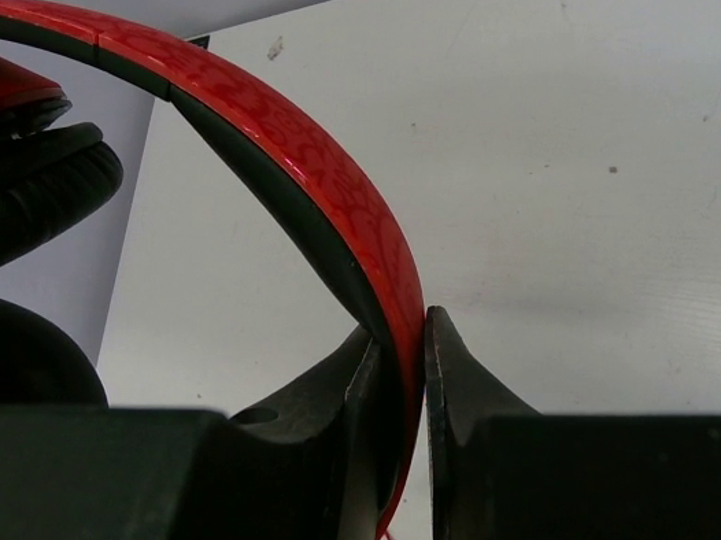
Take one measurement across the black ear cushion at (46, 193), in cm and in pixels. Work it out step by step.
Real size ≈ 2.2 cm
Opposite edges: (18, 140), (65, 229)
Apparent size = √((65 - 18)² + (229 - 140)²) = 101 px
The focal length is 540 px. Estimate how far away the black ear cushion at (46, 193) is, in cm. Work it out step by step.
Depth = focal length · real size / apparent size = 540 · 2.2 / 101 = 11.8 cm
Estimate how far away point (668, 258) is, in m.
0.388
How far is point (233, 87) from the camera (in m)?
0.106
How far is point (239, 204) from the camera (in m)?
0.665
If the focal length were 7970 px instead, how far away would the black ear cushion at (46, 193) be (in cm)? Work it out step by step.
Depth = focal length · real size / apparent size = 7970 · 2.2 / 101 = 173.6 cm
